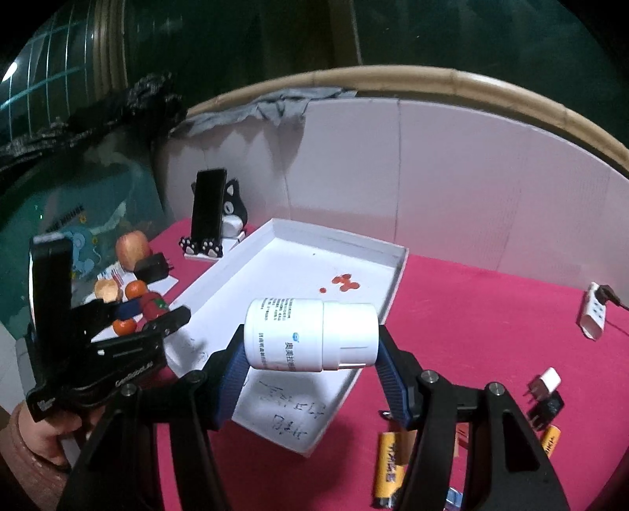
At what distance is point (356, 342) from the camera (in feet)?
0.311

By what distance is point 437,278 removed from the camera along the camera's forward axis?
0.340 meters

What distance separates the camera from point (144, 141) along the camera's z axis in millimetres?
432

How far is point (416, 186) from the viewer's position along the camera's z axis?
1.067 feet

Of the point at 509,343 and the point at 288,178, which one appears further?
the point at 288,178

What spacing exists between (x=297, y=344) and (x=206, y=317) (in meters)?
0.273

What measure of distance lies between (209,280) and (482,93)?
503 millimetres

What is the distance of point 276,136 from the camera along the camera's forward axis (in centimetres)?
36.6

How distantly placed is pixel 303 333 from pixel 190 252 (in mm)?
409

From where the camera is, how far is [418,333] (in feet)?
0.889

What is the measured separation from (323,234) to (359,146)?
0.159 meters

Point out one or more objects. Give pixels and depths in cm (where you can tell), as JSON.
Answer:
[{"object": "power strip", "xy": [593, 314]}, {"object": "white pill bottle", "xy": [310, 340], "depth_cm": 9.5}, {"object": "red tin", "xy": [153, 306], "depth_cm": 18.7}]

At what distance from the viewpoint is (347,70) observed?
0.925 feet

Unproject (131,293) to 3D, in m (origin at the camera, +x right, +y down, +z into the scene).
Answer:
(-0.310, 0.048, 0.327)

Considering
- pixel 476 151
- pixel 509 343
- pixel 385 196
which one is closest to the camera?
pixel 509 343

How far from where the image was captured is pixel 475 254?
337 millimetres

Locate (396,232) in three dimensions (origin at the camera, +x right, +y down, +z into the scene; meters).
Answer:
(0.140, -0.054, 0.385)
